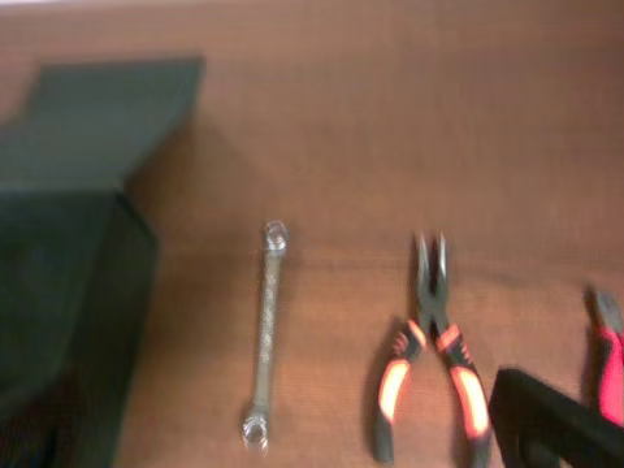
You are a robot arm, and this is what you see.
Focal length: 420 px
- In a selfie-style mirrored version of this photo, is the pliers at (433, 325) on the left side?
- yes
- Which side of the photo, bottom or top, should a crop start from so that the pliers at (433, 325) disappears before the wrench at (256, 423)?
- top
- Pushing it away from the image centre, which direction does the pliers at (433, 325) go: right or left?
- right
